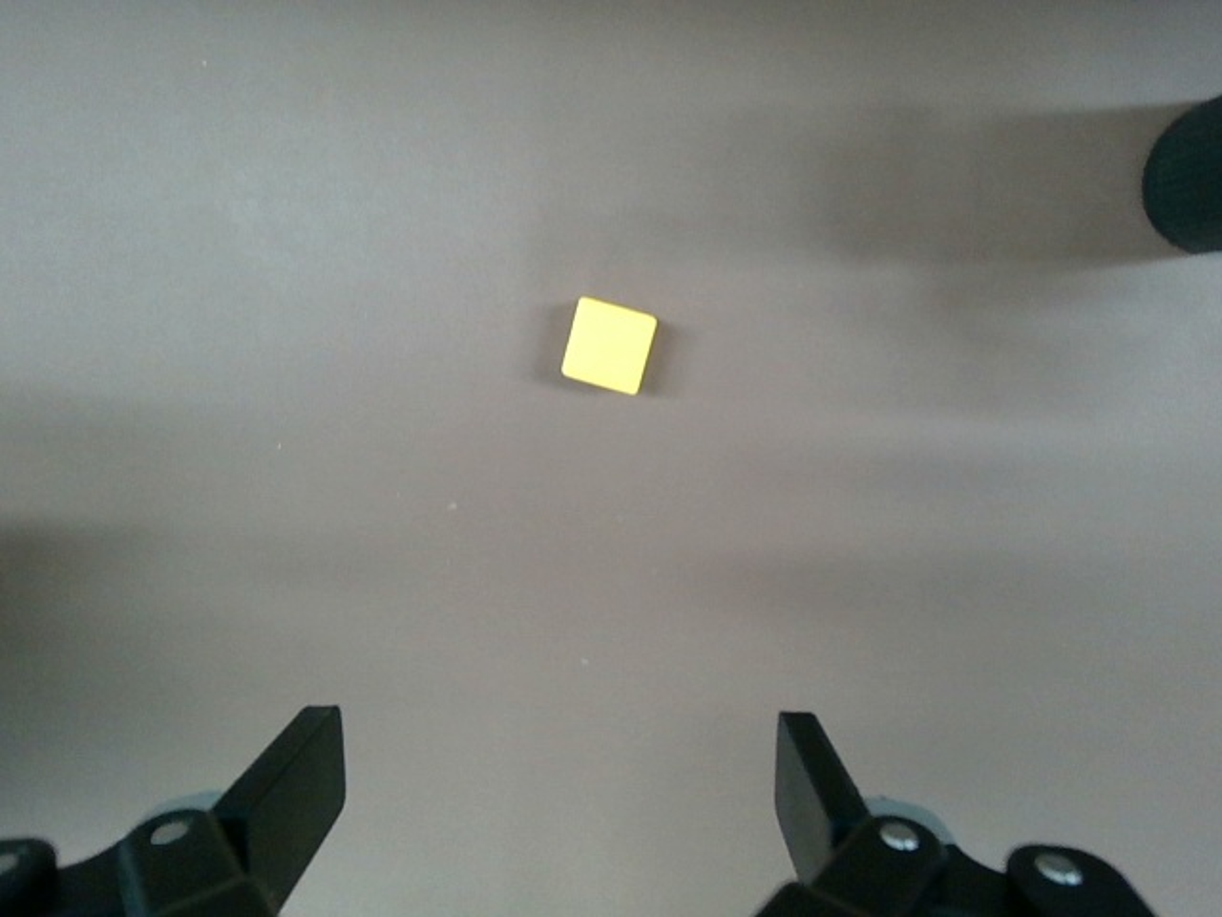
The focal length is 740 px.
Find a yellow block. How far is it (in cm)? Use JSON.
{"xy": [613, 335], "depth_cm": 45.9}
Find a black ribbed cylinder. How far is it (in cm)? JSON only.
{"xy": [1180, 186], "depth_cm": 43.9}
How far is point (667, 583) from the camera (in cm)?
53.8
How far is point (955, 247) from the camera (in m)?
0.487
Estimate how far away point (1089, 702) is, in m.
0.547
